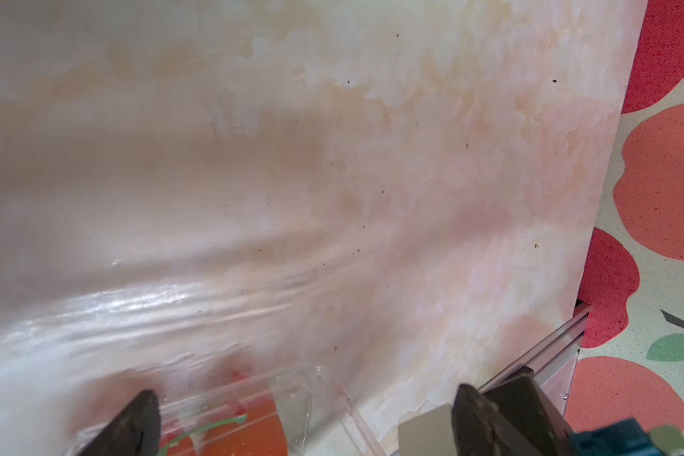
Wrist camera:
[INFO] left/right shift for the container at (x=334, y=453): right: 2.1cm
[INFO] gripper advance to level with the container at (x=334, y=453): 7.8cm
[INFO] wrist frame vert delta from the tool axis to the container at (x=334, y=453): down: 15.6cm
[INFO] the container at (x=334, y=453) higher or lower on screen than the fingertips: lower
